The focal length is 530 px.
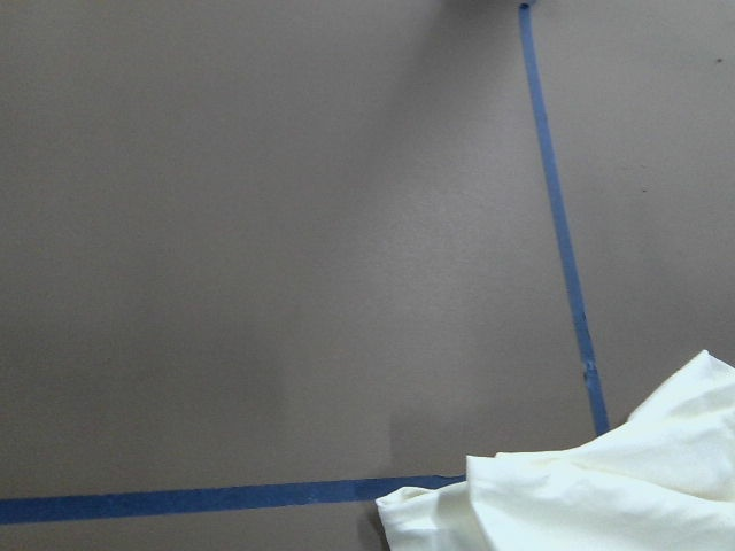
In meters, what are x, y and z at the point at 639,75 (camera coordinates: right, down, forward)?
(0.213, -0.160, 0.419)

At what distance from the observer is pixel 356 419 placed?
270 mm

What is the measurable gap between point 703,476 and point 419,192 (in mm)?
231

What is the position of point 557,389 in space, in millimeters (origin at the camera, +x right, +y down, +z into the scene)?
(107, 63, 303)

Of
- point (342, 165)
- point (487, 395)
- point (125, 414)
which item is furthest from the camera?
point (342, 165)

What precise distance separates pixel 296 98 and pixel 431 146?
90 millimetres

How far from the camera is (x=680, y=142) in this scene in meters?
0.40

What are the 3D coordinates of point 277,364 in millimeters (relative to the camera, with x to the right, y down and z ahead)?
(-46, 44, 271)

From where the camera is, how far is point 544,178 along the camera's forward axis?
0.36 m

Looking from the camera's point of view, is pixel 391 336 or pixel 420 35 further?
pixel 420 35

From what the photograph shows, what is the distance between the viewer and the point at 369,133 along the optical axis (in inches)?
13.26

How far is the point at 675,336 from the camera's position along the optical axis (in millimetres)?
336

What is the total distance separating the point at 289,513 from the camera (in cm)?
24.7

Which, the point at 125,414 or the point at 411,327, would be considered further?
the point at 411,327

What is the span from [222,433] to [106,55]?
0.23 m

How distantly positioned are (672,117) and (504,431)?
0.29 m

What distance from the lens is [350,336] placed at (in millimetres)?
285

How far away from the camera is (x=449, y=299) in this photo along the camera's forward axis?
0.31 m

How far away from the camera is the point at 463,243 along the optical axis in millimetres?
324

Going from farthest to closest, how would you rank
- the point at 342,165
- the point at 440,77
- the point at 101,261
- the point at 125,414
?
the point at 440,77, the point at 342,165, the point at 101,261, the point at 125,414

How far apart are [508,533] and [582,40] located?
0.36 m

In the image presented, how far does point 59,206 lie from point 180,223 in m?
0.06
